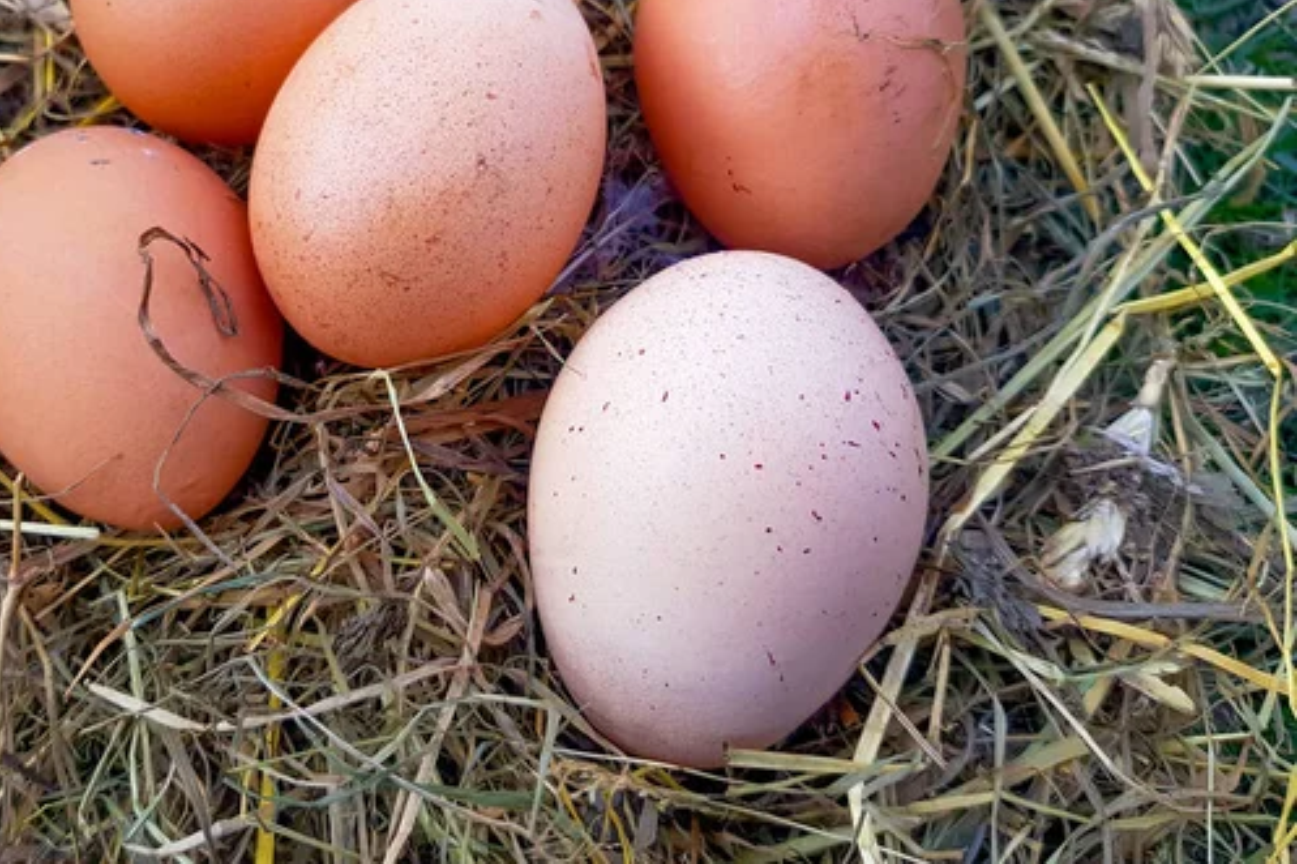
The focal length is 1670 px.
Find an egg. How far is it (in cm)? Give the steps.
Location: (724, 507)
Edge pixels: (666, 758), (776, 257)
Span in pixels = √((776 − 666)² + (758 − 257)²) = 513 px
True span ≈ 5.7 cm
Depth = focal length × true span ÷ span in pixels = 1670 × 5.7 ÷ 513 = 18.6 cm
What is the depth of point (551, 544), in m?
0.191
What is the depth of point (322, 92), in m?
0.196
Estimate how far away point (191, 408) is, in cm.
19.8
